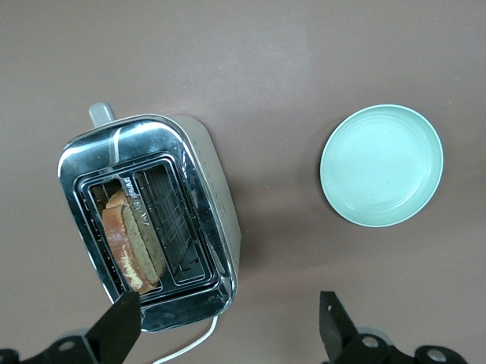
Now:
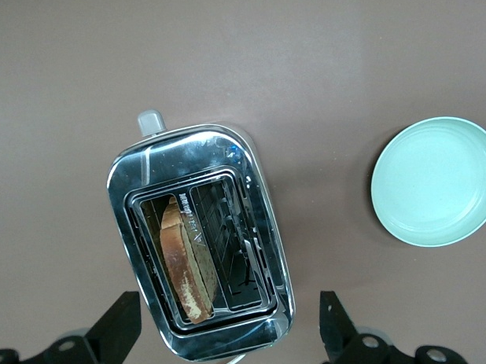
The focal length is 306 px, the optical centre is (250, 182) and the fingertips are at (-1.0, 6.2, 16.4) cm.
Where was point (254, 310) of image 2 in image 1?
[197, 283]
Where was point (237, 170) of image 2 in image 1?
[173, 155]
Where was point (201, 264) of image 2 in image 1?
[149, 242]
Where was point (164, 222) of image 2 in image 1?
[109, 203]
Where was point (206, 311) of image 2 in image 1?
[148, 282]
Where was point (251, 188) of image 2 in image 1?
[187, 171]
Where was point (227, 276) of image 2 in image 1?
[179, 254]
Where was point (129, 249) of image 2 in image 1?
[81, 230]
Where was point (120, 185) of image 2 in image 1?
[69, 171]
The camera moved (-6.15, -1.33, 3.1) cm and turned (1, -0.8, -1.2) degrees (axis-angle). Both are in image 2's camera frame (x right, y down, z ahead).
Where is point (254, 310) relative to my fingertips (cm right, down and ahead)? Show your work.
In image 1: (197, 283)
Lens distortion: small
Corrected for the turn = (197, 283) rotated by (-1, 0.8, 1.2) degrees = (199, 288)
Parallax in x = 199 − 254 = -55 px
Pixels from centre = 199 − 250 = -51 px
Depth = (focal length × move right − pixels from centre × move ahead) / parallax = (306 × (-6.15) − (-51) × 3.1) / (-55) = (-1881.9 − (-158.1)) / (-55) = -1723.8 / (-55) = 31.3 cm
Right of the camera = (x − centre x) × depth / focal length = (254 − 250) × 31.3 / 306 = 0.4 cm
Down from the camera = (y − centre y) × depth / focal length = (310 − 182) × 31.3 / 306 = 13.1 cm
From the fingertips = (right, down, depth) − fingertips = (0.4, 13.1, 31.3) − (-1.0, 6.2, 16.4) = (1.4, 6.9, 14.9) cm
Between the fingers? no
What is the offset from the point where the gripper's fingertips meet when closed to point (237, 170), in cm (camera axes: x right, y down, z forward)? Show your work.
In image 1: (173, 155)
Lens distortion: small
Corrected for the turn = (173, 155) rotated by (-1, 0.8, 1.2) degrees = (178, 159)
Parallax in x = 178 − 237 = -59 px
Pixels from centre = 178 − 250 = -72 px
Depth = (focal length × move right − pixels from centre × move ahead) / parallax = (306 × (-6.15) − (-72) × 3.1) / (-59) = (-1881.9 − (-223.2)) / (-59) = -1658.7 / (-59) = 28.1 cm
Right of the camera = (x − centre x) × depth / focal length = (237 − 250) × 28.1 / 306 = -1.2 cm
Down from the camera = (y − centre y) × depth / focal length = (170 − 182) × 28.1 / 306 = -1.1 cm
From the fingertips = (right, down, depth) − fingertips = (-1.2, -1.1, 28.1) − (-1.0, 6.2, 16.4) = (-0.2, -7.3, 11.7) cm
Between the fingers? no
